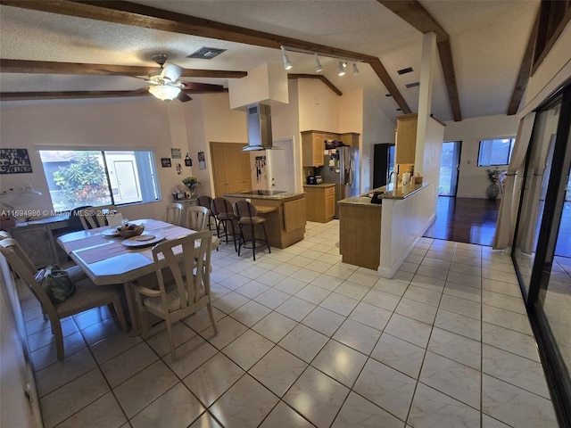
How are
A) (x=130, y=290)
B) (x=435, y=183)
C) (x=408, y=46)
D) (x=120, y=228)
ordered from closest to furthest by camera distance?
(x=130, y=290) < (x=120, y=228) < (x=408, y=46) < (x=435, y=183)

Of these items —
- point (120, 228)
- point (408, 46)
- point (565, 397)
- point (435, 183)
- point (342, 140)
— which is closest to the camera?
point (565, 397)

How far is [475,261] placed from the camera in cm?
337

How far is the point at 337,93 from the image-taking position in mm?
6578

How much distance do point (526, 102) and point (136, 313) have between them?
5.09 metres

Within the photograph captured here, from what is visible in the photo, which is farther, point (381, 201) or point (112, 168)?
point (112, 168)

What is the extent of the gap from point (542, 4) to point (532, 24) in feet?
3.00

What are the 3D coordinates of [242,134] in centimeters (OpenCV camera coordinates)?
(-114, -211, 645)

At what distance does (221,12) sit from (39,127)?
391cm

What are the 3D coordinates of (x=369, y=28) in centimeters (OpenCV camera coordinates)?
(114, -251, 329)

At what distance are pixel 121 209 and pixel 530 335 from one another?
251 inches

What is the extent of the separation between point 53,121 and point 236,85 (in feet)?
10.5

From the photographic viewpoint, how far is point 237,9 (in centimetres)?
232

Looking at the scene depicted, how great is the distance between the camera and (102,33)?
7.41 feet

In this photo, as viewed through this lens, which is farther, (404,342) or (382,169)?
(382,169)

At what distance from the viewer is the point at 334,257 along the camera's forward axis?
3766 mm

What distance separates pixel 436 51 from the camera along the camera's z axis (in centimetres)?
452

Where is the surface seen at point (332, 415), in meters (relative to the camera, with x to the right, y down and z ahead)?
(0.28, 1.21, 1.46)

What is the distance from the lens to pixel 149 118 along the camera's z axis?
5.39 m

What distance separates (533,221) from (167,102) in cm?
676

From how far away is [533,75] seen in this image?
288 cm

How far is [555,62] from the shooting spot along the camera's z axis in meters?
2.15

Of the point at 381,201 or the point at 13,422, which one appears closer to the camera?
the point at 13,422
